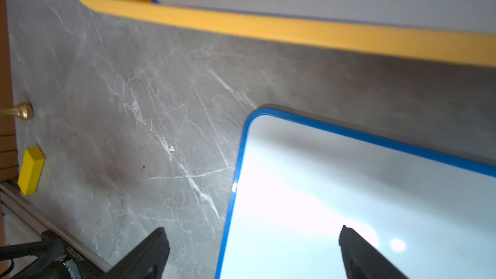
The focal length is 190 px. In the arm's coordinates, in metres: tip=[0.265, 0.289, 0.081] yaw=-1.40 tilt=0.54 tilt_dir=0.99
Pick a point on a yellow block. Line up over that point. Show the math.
Yellow block: pixel (34, 158)
Where the gripper would land: (288, 189)
Error right in the image ≈ -0.432 m
Error up in the image ≈ -0.015 m, ignoring height (the point only appears above the landing spot because of the viewpoint)
Image right, in the arm's axes = (cos(yaw), sin(yaw)) = (cos(-1.40), sin(-1.40)) = (0.170, -0.985)
Image up, in the arm's axes = (-sin(yaw), cos(yaw)) = (0.985, 0.170)
Move = error right * image right + error up * image up = -0.432 * (0.170, -0.985) + (-0.015) * (0.985, 0.170) = (-0.088, 0.423) m
Target = tip + move = (0.265, 0.289) + (-0.088, 0.423) = (0.177, 0.712) m
Distance to move = sqrt((-0.088)^2 + 0.423^2) = 0.432 m
Lined up already (within 0.02 m)? 0.432 >= 0.02, so no
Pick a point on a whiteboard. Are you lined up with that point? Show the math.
Whiteboard: pixel (433, 206)
Where the gripper would land: (288, 189)
Error right in the image ≈ 0.095 m
Error up in the image ≈ 0.004 m
Image right, in the arm's axes = (cos(yaw), sin(yaw)) = (cos(-1.40), sin(-1.40)) = (0.170, -0.985)
Image up, in the arm's axes = (-sin(yaw), cos(yaw)) = (0.985, 0.170)
Move = error right * image right + error up * image up = 0.095 * (0.170, -0.985) + 0.004 * (0.985, 0.170) = (0.020, -0.093) m
Target = tip + move = (0.265, 0.289) + (0.020, -0.093) = (0.285, 0.196) m
Distance to move = sqrt(0.020^2 + (-0.093)^2) = 0.095 m
Lined up (within 0.02 m)? 0.095 >= 0.02, so no
